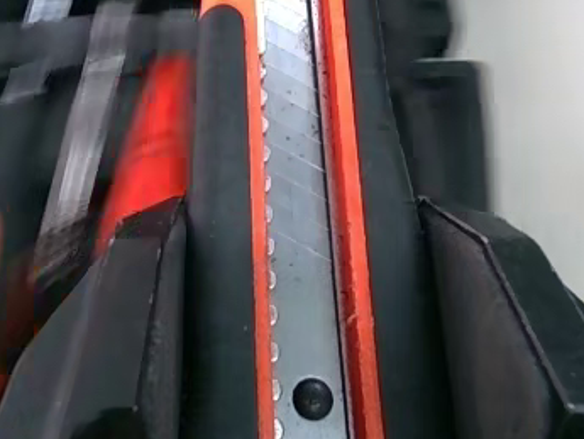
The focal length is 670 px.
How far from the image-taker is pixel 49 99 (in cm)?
17.6

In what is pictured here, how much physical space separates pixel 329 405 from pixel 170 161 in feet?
0.315

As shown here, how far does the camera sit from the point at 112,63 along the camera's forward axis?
0.180 meters

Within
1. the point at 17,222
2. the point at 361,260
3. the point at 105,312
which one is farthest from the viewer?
the point at 17,222

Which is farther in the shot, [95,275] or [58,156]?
[58,156]

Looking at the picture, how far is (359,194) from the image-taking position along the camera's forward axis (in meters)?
0.093

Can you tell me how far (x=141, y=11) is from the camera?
0.191 m

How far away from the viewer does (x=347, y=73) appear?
10.3 centimetres

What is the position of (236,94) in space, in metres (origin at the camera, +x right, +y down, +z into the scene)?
(-0.008, -0.019, 0.098)

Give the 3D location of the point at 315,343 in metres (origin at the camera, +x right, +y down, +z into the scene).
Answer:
(0.003, 0.016, 0.087)

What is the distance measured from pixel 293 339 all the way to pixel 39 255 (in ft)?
0.306

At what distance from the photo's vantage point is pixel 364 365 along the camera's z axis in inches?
3.21

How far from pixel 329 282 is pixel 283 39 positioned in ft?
0.145

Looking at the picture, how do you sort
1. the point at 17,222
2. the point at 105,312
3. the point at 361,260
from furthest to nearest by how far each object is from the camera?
the point at 17,222, the point at 361,260, the point at 105,312

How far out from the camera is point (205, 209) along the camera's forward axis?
3.48 inches

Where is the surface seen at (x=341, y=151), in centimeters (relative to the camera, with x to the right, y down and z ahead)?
(0.7, -1.0, 9.7)

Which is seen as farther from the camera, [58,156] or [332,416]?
[58,156]

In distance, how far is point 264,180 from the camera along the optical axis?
3.80 inches

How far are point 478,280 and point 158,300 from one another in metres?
0.034

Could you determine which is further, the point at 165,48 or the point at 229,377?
the point at 165,48

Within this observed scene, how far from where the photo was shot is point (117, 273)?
0.229ft
